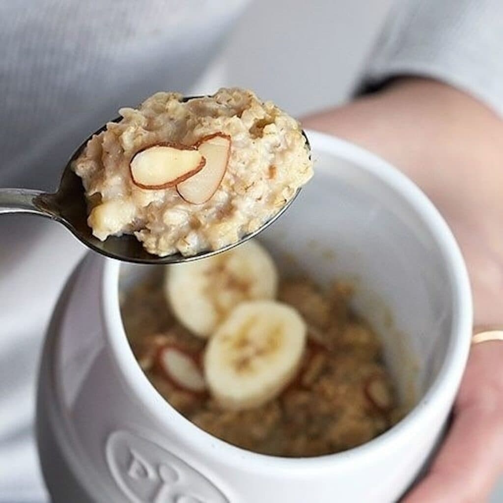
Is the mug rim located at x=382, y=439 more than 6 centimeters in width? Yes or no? yes
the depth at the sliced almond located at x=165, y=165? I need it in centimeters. around 34.2 centimeters
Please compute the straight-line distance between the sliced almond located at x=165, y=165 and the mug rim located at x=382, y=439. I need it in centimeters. around 8.5 centimeters
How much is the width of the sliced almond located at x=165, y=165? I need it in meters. around 0.009 meters
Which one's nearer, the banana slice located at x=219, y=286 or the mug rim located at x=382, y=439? the mug rim
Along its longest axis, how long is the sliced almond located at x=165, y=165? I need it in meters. around 0.016 meters
